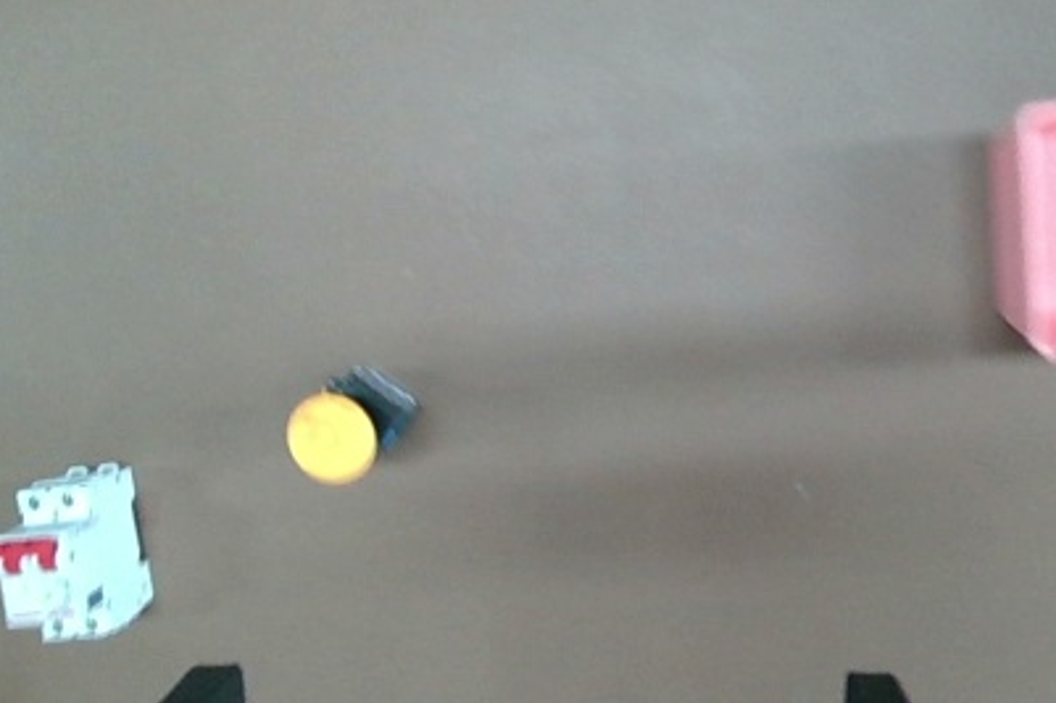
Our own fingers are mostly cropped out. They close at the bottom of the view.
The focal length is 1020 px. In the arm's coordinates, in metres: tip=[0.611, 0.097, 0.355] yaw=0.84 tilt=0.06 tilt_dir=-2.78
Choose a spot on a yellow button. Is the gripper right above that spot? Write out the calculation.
Yellow button: pixel (333, 435)
Going straight down, the gripper lands at: (633, 383)
Offset right in the picture ≈ -0.132 m
Offset up in the picture ≈ -0.012 m
Picture right, in the arm's axes = (cos(yaw), sin(yaw)) = (cos(0.84), sin(0.84)) = (0.667, 0.745)
Picture up, in the arm's axes = (-sin(yaw), cos(yaw)) = (-0.745, 0.667)
Move = offset right × picture right + offset up × picture up = -0.132 × (0.667, 0.745) + (-0.012) × (-0.745, 0.667) = (-0.079, -0.106) m
New position = tip + move = (0.611, 0.097) + (-0.079, -0.106) = (0.532, -0.009) m
Distance to move = √((-0.079)² + (-0.106)²) = 0.132 m
Lined up (within 0.02 m)? 0.132 ≥ 0.02, so no
